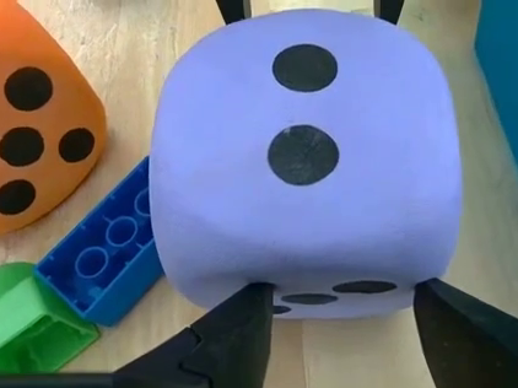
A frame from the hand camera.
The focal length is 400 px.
The blue brick @ [107, 251] is fixed in place. Closer to the camera or farther from it: which way does the purple die have to go to reach it? farther
Which way must the green brick @ [9, 324] move to reach the purple die, left or right? right
Say right or left: where is the blue brick @ [107, 251] relative to the gripper jaws in the photo? left
As seen in the frame, should the green brick @ [9, 324] be carried up or down to reach the purple die? up
Image-space vertical direction of the blue brick @ [107, 251] relative to the green brick @ [9, 324]: up or down? up
